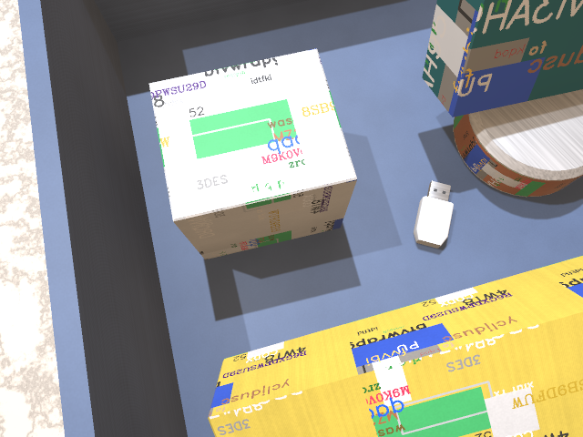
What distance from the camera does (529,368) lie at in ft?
0.499

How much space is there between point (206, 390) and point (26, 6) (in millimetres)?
201

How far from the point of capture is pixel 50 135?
172 mm

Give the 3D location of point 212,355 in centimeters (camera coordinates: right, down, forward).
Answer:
(-4.4, 7.7, 26.1)

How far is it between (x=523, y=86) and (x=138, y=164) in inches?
8.89

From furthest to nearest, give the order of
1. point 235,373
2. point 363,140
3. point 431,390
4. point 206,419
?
point 363,140 → point 206,419 → point 235,373 → point 431,390

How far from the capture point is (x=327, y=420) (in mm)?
156

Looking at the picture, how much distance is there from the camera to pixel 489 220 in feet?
0.933

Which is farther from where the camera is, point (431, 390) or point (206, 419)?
point (206, 419)

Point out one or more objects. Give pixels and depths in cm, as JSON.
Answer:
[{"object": "box", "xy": [253, 153], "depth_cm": 21.1}, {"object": "can", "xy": [525, 144], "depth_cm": 26.1}]

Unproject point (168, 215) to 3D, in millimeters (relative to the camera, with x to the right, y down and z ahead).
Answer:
(-75, -2, 286)

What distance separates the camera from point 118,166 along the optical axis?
24.7 centimetres

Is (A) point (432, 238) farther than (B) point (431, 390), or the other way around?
(A) point (432, 238)

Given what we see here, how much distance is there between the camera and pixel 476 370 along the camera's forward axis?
0.499 ft

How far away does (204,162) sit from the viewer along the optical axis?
0.689 ft

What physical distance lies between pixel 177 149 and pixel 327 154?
0.068 meters

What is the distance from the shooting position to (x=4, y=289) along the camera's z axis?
92.6 centimetres

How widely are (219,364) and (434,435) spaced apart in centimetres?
13.6
